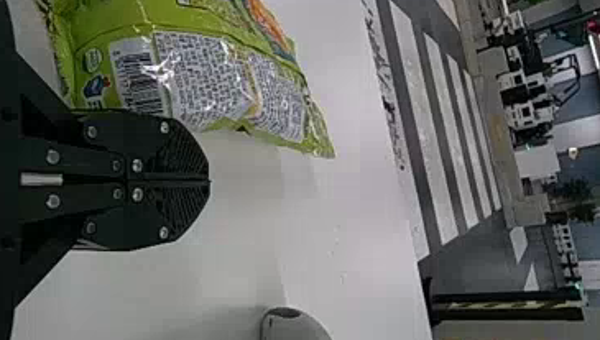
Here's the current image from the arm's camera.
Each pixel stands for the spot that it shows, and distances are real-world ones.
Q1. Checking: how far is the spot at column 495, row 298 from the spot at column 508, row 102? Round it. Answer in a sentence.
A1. It's about 7.2 m.

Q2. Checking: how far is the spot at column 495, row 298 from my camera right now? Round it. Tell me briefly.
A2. Roughly 2.2 m.

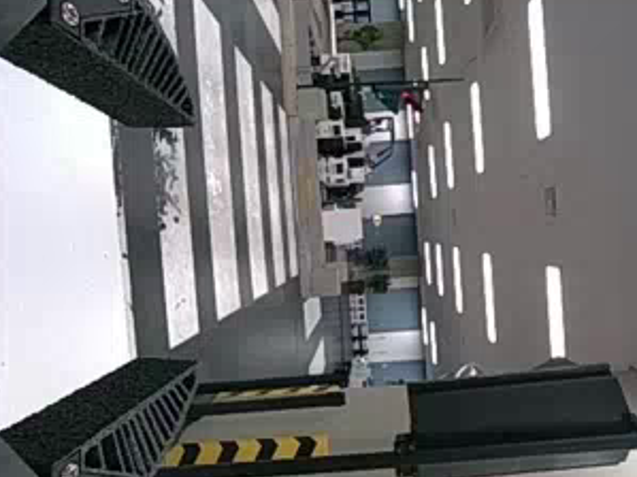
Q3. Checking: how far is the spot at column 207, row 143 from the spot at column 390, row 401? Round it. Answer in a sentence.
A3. It's about 2.1 m.

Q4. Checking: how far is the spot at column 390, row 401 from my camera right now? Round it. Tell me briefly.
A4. Roughly 2.7 m.

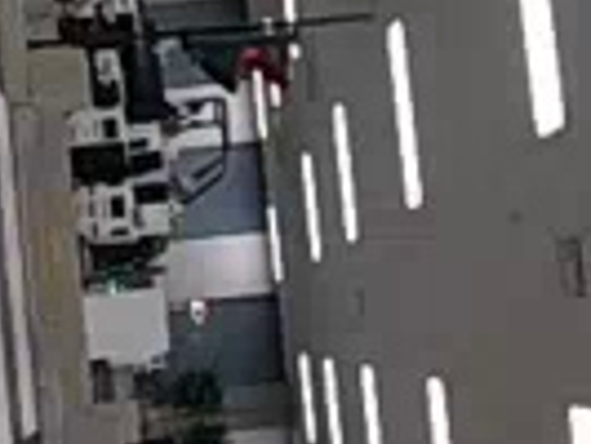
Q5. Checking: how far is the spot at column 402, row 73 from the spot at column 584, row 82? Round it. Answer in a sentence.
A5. It's about 2.8 m.

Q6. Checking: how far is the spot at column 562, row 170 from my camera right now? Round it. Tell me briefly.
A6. Roughly 4.4 m.

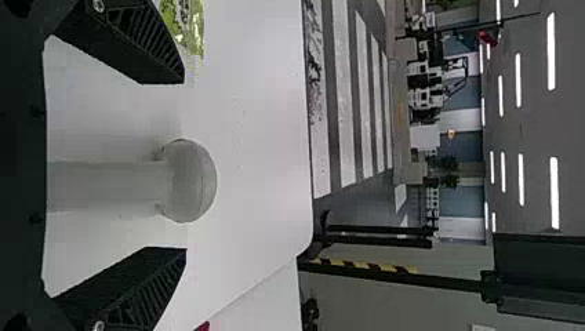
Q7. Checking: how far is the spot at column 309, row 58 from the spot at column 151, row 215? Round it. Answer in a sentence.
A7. It's about 2.4 m.

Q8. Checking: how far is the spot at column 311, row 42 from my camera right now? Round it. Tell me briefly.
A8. Roughly 2.6 m.

